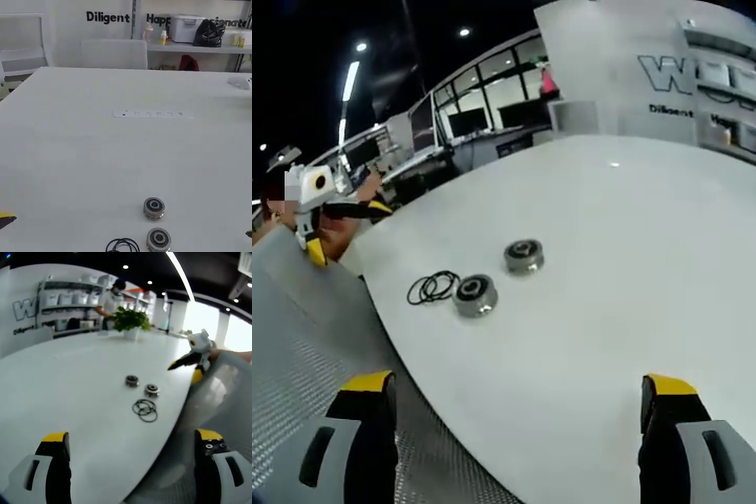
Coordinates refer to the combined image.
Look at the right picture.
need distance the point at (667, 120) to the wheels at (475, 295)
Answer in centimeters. Approximately 127.6 cm.
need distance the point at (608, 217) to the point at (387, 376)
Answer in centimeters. Approximately 30.1 cm.
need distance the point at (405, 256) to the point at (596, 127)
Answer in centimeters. Approximately 184.6 cm.
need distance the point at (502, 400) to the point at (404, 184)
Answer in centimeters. Approximately 415.0 cm.
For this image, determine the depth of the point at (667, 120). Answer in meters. Approximately 0.769 m.
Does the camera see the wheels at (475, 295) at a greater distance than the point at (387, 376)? Yes.
